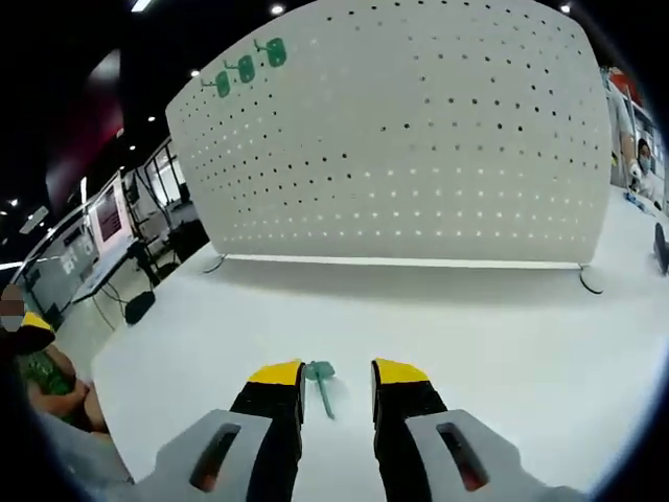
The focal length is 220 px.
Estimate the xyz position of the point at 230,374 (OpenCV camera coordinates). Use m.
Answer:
(-0.115, 0.124, 0.193)

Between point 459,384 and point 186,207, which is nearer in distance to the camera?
point 459,384

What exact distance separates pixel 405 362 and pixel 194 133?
1.486 feet

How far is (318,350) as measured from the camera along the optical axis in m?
0.206

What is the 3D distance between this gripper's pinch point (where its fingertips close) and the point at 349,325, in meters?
0.099

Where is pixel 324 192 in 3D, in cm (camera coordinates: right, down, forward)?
(-1.7, -8.4, 27.4)

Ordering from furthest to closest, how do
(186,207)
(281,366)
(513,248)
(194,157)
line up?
(186,207)
(194,157)
(513,248)
(281,366)

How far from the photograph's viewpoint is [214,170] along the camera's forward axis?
0.315m

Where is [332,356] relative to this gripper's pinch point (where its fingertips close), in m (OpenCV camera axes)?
(-0.016, 0.038, 0.070)

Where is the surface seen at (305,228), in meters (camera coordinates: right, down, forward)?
(-0.047, -0.044, 0.318)

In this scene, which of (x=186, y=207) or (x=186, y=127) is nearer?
(x=186, y=127)

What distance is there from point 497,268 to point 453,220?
0.094 metres

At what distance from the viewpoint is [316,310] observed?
25.7 centimetres

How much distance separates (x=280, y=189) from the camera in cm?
29.4

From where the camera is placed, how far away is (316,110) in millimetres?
212

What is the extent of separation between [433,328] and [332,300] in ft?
0.405

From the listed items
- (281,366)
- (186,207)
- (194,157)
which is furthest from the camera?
(186,207)

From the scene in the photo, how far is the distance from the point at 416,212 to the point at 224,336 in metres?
0.284

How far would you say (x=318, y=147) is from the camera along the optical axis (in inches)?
9.47

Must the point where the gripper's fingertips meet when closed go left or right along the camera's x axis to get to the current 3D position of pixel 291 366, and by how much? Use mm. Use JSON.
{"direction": "left", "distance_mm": 33}

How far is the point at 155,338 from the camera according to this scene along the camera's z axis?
0.847ft

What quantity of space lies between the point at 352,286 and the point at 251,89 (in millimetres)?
300

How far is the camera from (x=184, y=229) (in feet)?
6.799

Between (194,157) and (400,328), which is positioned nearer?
(400,328)

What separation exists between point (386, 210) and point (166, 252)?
472.3cm

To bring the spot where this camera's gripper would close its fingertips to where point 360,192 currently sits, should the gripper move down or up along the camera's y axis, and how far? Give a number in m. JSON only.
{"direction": "up", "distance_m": 0.135}

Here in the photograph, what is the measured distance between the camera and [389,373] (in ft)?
0.293
